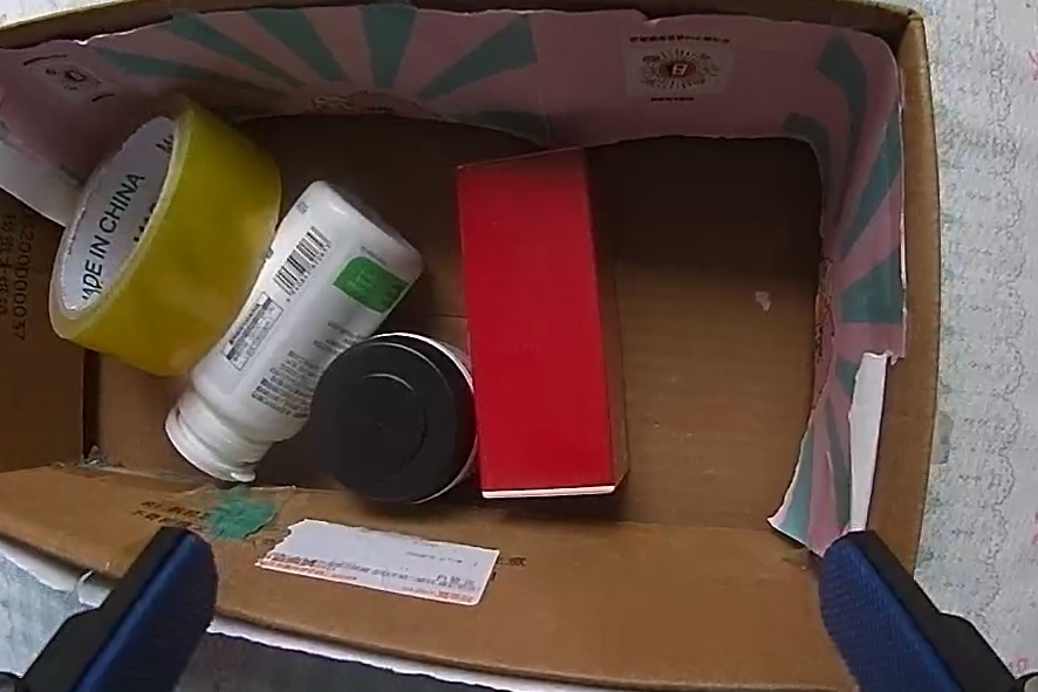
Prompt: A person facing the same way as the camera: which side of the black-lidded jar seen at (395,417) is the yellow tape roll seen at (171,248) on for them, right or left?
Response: Left.

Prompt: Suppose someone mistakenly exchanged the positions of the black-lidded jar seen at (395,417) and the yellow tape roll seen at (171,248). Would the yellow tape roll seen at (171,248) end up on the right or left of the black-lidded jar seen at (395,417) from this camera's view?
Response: Right.

